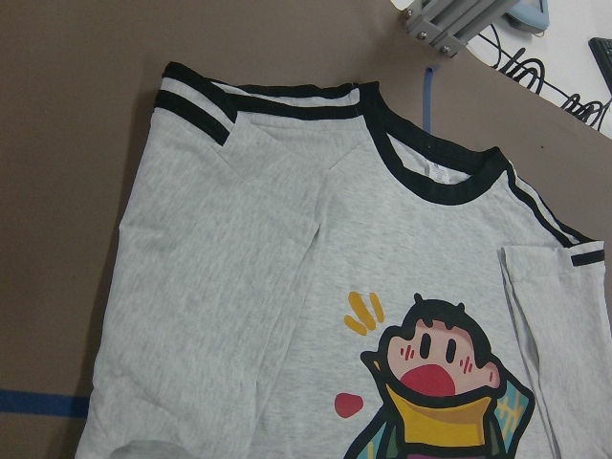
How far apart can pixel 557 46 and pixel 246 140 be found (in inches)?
32.87

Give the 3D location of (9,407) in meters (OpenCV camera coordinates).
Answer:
(-0.145, 0.086, 0.216)

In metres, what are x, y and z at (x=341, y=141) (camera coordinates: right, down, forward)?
(0.030, -0.076, 0.373)

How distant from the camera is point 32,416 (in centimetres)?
21.9

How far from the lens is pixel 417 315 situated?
1.185 feet

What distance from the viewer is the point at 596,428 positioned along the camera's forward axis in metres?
0.423

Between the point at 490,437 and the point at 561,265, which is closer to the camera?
the point at 490,437

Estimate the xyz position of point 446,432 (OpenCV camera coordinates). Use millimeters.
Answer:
(108, 155, 342)

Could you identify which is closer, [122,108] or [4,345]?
[4,345]

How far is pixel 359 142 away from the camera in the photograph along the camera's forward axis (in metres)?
0.382

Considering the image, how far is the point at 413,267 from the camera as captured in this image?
0.373 meters

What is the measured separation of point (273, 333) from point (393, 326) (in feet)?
0.341

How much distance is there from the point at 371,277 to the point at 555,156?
0.347m

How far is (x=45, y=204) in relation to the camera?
0.250 meters

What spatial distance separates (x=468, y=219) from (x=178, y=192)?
27.6cm

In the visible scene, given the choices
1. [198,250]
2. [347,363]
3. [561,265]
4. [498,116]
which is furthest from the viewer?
[498,116]

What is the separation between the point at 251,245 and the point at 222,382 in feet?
0.296

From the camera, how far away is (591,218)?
0.549m

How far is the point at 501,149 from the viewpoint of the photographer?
1.615 feet

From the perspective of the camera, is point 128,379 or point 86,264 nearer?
point 128,379

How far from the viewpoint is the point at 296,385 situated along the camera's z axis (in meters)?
0.291

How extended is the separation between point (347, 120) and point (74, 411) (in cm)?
28.8

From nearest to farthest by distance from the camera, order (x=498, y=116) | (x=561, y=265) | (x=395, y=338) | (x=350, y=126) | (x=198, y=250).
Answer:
(x=198, y=250) → (x=395, y=338) → (x=350, y=126) → (x=561, y=265) → (x=498, y=116)
